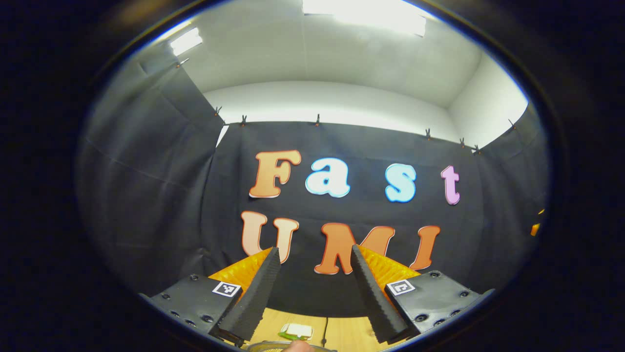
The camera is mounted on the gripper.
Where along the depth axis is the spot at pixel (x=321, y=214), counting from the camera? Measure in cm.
63.8 cm
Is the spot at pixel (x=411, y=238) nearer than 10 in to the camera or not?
no
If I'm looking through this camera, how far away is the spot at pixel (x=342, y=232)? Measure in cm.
59.1 cm
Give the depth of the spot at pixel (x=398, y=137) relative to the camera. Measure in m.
0.710 m
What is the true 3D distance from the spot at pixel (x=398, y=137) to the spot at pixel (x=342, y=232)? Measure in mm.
608 mm
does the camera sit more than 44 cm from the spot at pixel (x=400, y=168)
yes
